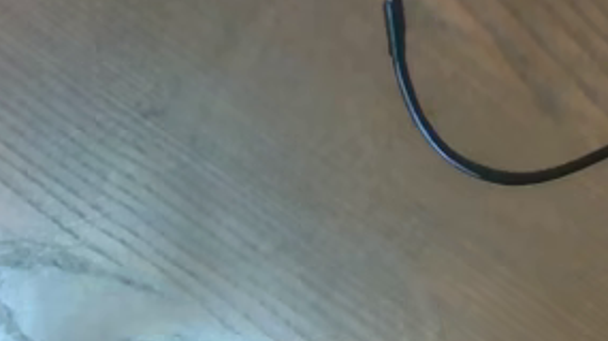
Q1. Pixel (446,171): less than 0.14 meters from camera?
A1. no

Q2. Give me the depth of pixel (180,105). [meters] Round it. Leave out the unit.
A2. 0.34

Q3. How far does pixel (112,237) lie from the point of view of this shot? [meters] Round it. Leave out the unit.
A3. 0.35

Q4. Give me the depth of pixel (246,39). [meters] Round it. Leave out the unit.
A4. 0.34

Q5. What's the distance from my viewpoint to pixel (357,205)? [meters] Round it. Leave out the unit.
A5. 0.35

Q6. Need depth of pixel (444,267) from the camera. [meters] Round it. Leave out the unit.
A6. 0.35

